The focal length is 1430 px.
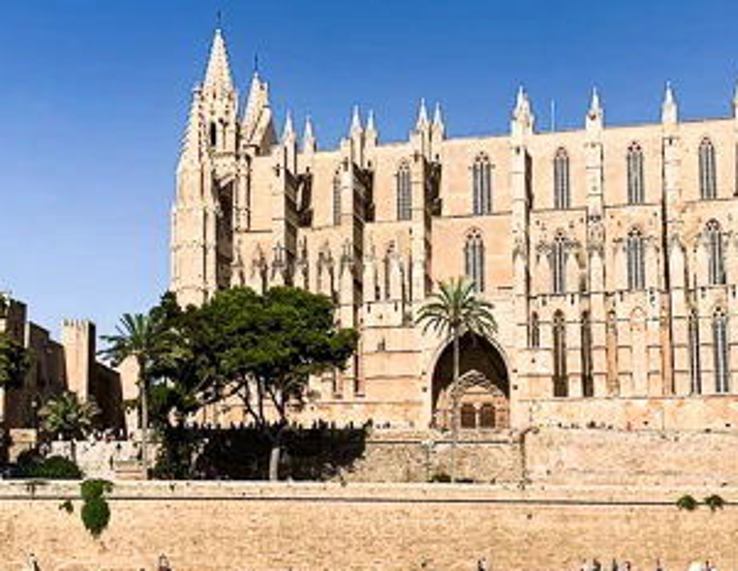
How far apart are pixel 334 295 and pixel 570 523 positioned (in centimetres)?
3173

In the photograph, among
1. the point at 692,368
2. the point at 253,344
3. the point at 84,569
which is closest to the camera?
the point at 84,569

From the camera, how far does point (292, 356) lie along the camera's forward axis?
201 feet

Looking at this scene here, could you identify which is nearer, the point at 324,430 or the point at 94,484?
the point at 94,484

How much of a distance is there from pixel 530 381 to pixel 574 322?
4088 mm

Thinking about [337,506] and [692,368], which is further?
[692,368]

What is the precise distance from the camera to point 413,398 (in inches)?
2951

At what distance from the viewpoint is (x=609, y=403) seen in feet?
235

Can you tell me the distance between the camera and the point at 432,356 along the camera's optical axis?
248 feet

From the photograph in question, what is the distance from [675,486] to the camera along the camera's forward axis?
173ft

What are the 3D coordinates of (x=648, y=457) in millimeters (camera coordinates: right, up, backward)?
(12071, -7436, -63004)

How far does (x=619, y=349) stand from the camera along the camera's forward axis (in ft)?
244

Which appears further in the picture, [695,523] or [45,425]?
[45,425]

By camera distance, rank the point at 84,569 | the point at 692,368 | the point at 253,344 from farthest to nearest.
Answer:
the point at 692,368 → the point at 253,344 → the point at 84,569

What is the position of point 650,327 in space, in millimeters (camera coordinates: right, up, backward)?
(14354, -2129, -74217)

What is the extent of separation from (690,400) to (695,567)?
75.4 feet

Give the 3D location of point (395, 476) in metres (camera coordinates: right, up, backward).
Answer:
(1.17, -8.46, -63.63)

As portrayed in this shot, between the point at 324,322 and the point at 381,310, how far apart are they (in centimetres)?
1415

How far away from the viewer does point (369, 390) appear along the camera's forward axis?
7556 centimetres

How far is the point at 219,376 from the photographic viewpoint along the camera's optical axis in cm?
6181

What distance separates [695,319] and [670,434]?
38.3 ft

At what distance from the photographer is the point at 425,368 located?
247ft

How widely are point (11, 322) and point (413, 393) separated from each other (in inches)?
826
